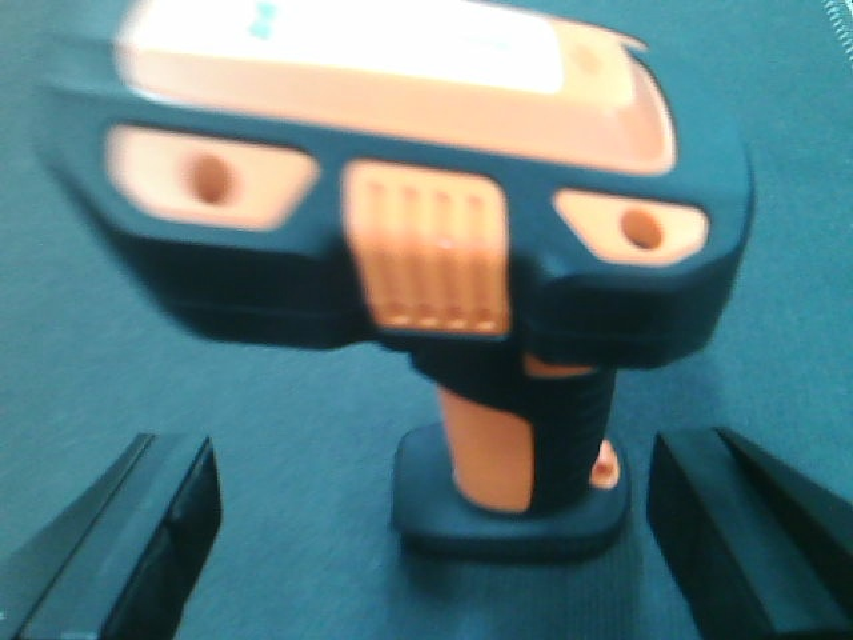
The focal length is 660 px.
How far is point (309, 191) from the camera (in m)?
0.086
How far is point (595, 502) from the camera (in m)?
0.203
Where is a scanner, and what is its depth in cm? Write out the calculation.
Pixel: (440, 199)
Edges: (86, 214), (716, 319)
Apparent size = √((716 − 86)² + (319 − 214)²) = 639 px
Real size ≈ 8.0 cm
Distance from the camera = focal length × real size / apparent size = 660 × 8.0 / 639 = 8.3 cm
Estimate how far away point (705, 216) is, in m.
0.094
